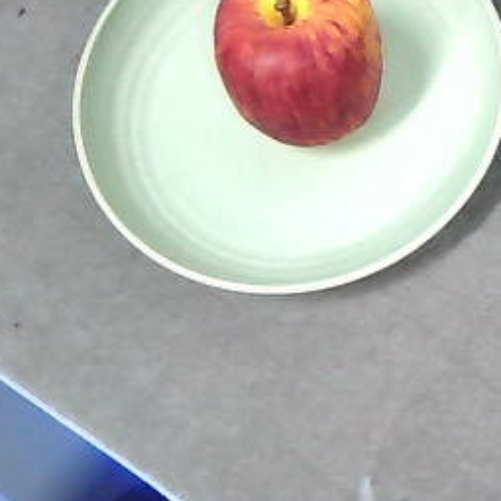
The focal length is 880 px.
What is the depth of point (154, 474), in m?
0.386
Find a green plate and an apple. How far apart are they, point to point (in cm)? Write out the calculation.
Green plate: pixel (250, 213), depth ~ 41.1 cm
Apple: pixel (297, 42), depth ~ 35.6 cm
Gap across the image ~ 6.4 cm
Depth gap = 41.1 - 35.6 = 5.5 cm
Distance = sqrt(gap across the image**2 + depth gap**2) = sqrt(6.4**2 + 5.5**2) = 8.4 cm
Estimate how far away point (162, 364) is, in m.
0.401
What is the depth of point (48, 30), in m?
0.456
